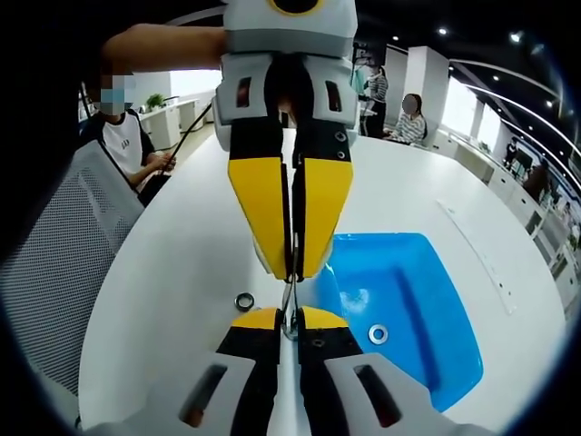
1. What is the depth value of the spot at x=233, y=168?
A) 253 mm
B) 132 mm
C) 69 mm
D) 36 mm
C
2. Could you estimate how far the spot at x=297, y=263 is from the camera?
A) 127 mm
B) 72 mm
B
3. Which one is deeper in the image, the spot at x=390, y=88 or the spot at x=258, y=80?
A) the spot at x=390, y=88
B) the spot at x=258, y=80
A
